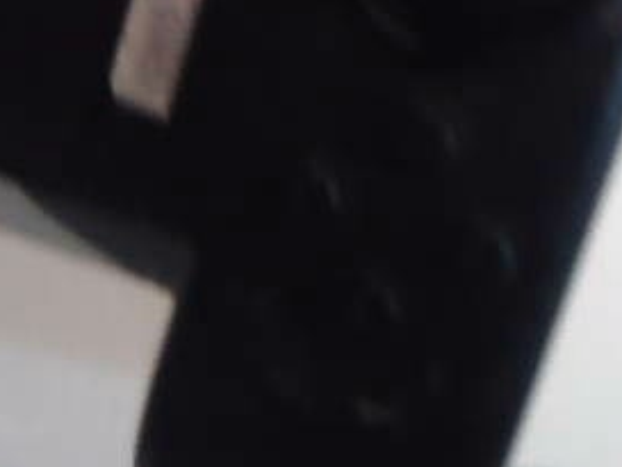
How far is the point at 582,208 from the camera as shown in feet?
0.328

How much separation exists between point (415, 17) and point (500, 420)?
1.64 inches

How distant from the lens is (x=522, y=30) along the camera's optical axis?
95mm

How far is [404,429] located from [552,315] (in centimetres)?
1.9

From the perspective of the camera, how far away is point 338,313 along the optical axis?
108 mm

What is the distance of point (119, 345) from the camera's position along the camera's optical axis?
17.1 cm

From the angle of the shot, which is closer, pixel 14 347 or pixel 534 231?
pixel 534 231

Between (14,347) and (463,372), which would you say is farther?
(14,347)

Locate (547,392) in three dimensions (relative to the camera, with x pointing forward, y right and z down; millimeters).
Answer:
(154, 35, 24)

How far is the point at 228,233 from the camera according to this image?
110 mm

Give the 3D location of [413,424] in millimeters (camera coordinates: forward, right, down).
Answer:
(109, 11, 20)

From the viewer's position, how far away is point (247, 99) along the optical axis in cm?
10.6

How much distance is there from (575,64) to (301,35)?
0.089 feet

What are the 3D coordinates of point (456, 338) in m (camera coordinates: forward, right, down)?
(0.105, 0.015, 0.011)

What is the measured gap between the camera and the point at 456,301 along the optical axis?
0.104 meters

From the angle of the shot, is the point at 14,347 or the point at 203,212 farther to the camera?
the point at 14,347

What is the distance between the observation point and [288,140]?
0.345ft

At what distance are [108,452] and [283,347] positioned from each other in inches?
3.00

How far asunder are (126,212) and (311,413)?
0.096ft

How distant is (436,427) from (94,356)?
0.079m

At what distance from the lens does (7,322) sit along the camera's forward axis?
0.174m
